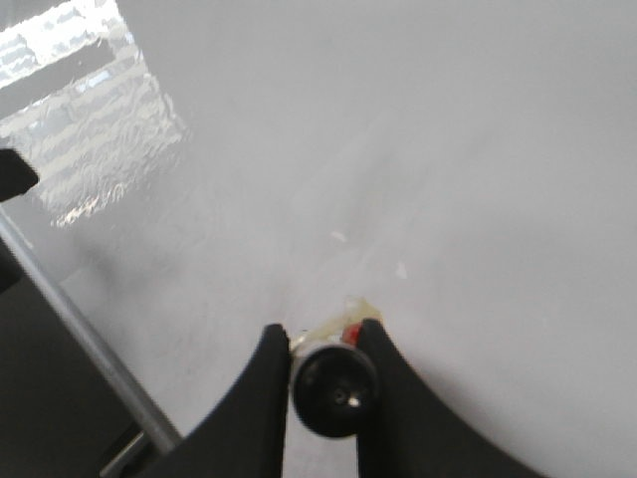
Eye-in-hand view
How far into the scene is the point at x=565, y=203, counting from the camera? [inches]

7.3 inches

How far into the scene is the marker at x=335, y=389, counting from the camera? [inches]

3.4 inches

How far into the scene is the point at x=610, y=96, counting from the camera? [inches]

7.1 inches

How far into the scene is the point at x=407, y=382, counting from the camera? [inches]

3.3 inches

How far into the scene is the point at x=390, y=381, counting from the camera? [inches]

3.3 inches

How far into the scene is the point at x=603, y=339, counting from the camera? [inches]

6.8 inches

